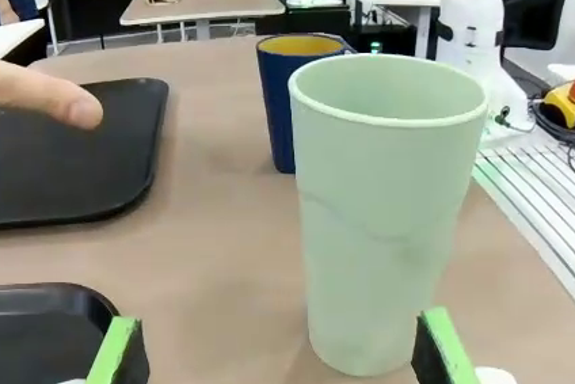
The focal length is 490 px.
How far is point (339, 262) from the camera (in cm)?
22.1
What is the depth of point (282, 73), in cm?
40.0
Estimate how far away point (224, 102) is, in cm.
61.6
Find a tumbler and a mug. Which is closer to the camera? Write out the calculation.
Tumbler: at (384, 224), depth ≈ 19.8 cm
Mug: at (277, 113), depth ≈ 42.9 cm
Depths: 19.8 < 42.9
Closer to the camera: tumbler
